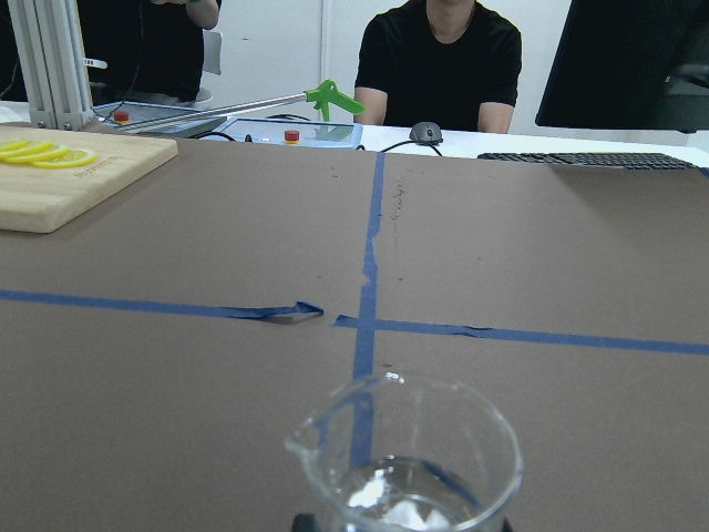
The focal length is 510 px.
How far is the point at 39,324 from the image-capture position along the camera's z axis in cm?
27.7

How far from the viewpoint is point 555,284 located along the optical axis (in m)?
0.357

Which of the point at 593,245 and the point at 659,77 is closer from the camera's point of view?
the point at 593,245

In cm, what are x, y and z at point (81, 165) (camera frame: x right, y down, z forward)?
(-25.4, -9.1, 47.4)

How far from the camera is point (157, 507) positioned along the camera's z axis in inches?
7.19

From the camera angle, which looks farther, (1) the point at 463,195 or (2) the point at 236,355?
(1) the point at 463,195

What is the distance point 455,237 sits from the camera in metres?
0.420

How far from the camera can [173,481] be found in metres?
0.193

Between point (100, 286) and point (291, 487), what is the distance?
0.195m

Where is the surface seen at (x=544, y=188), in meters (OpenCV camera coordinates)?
(0.206, -0.082, 0.560)

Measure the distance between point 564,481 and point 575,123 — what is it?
1.985 ft

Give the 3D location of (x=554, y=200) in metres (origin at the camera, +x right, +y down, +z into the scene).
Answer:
(0.203, -0.066, 0.525)

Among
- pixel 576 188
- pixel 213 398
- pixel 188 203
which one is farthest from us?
pixel 576 188

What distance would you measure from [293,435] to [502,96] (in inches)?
53.92

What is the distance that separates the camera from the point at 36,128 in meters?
0.631

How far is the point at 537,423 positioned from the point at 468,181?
1.234 ft

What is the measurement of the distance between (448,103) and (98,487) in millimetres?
1411

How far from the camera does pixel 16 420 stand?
0.703 feet

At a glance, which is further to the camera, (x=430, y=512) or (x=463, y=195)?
(x=463, y=195)

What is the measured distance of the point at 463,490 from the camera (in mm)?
191

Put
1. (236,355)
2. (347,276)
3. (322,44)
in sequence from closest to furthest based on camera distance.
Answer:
(236,355) < (347,276) < (322,44)

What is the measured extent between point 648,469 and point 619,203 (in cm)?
37.9

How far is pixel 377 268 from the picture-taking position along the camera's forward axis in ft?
1.186
